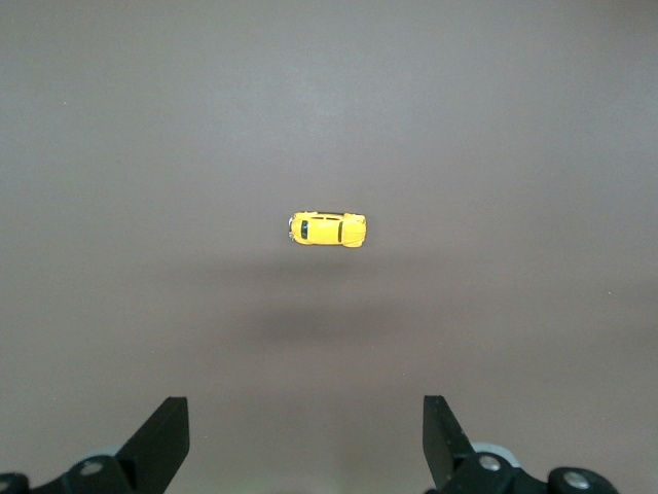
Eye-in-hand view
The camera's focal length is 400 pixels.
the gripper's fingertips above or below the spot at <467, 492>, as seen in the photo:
above
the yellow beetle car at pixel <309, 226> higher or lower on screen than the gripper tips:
higher
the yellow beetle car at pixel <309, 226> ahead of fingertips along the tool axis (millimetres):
397
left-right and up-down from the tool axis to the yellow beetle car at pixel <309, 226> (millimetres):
left: 21 and up: 62
